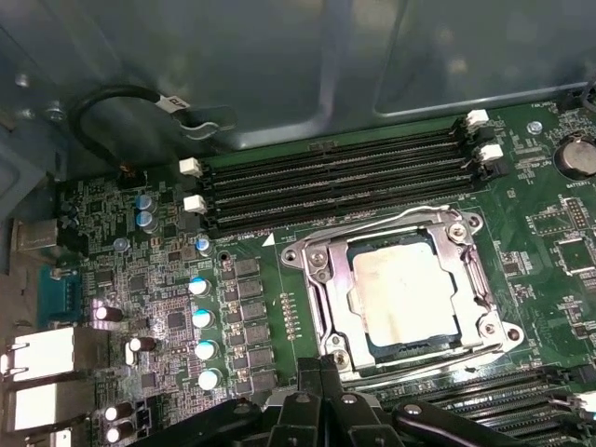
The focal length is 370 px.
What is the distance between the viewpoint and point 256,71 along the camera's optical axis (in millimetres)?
152

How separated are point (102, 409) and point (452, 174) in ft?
0.654

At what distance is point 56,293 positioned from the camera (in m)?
0.169

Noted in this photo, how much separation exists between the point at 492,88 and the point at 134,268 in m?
0.205

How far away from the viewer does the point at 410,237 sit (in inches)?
7.17

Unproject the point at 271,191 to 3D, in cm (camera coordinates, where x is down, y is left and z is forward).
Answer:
(-1.9, 1.3, 19.2)

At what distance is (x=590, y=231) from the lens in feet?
0.607

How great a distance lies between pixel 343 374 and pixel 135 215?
128mm

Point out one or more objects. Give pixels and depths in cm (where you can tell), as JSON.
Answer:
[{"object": "silver cpu cover", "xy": [337, 296], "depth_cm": 16.9}, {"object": "thin wire lever", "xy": [372, 225]}]

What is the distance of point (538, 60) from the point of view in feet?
0.583

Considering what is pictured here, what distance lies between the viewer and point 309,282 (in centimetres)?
17.4

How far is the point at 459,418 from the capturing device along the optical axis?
0.099 metres

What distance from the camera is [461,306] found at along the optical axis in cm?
16.7

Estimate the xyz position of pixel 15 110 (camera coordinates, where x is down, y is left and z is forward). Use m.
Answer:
(-0.042, 0.100, 0.130)

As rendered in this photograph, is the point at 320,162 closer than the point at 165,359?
No

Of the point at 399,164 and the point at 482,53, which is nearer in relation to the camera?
the point at 482,53

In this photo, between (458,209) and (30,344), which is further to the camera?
(458,209)

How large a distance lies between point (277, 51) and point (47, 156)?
10.1 centimetres
